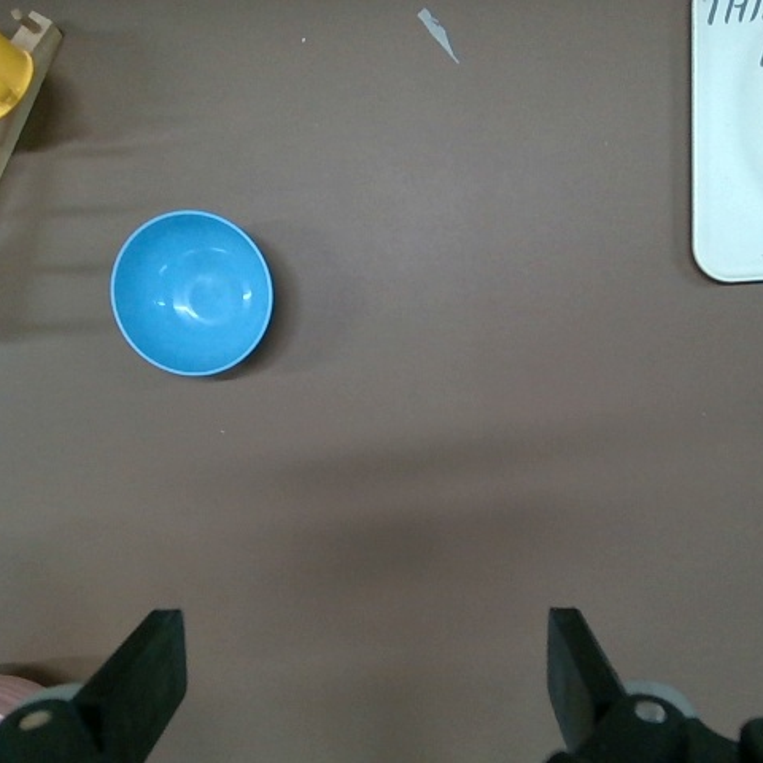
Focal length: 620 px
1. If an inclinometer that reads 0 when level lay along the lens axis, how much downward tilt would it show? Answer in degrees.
around 83 deg
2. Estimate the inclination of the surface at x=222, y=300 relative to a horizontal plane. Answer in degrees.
around 3 deg
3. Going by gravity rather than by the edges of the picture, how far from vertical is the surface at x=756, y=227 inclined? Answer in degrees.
around 89 deg
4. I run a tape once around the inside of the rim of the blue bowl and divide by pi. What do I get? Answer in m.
around 0.120 m
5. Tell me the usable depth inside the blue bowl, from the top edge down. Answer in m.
around 0.044 m
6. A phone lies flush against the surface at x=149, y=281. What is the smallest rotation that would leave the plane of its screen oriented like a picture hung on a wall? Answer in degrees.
around 37 deg
